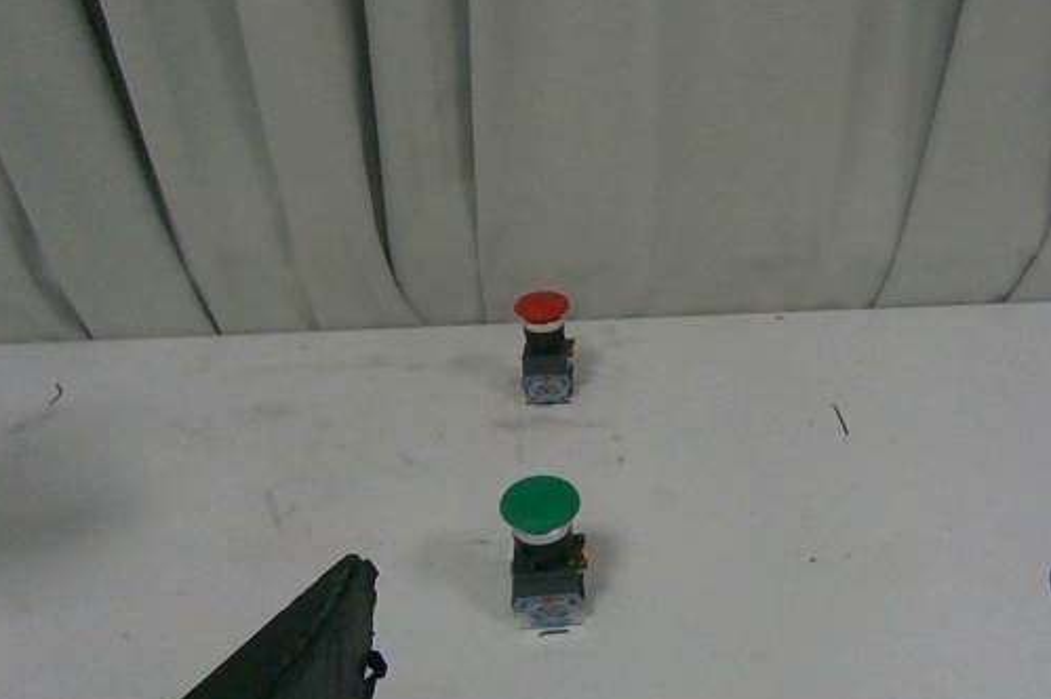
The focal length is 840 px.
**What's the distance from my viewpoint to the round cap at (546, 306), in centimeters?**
58 centimeters, roughly.

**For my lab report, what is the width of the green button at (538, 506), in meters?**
About 0.04 meters, judging by the image.

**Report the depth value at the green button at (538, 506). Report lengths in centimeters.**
Close to 39 centimeters.

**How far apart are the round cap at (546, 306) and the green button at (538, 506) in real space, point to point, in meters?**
About 0.22 meters.

